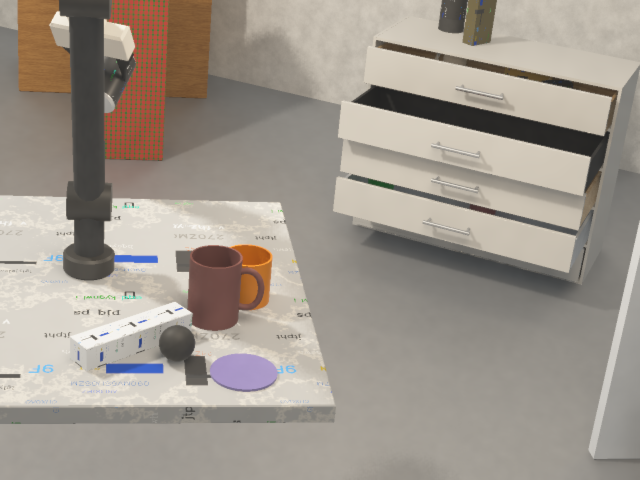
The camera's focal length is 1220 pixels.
Please verify whether the lens is less than 10 ft from the coaster at (243, 372).
Answer:
yes
Camera distance of the mug at (218, 287) (feet)? Digits only.
Answer:
6.0
I'm trying to tell which is farther from the camera, the point at (624, 163) or the box at (126, 336).
Answer:
point at (624, 163)
Could you estimate how far the ball at (177, 343) is from the camera (feet)? Digits only.
Answer:
5.7
I need the depth offset of the point at (551, 458) relative to the point at (122, 55), please. Give it in feet. Digits only.
Answer:
2.0
In three-dimensional space, how far apart are the mug at (218, 287) and the coaster at (243, 372) (feet)? Digits only.
Answer:
0.5
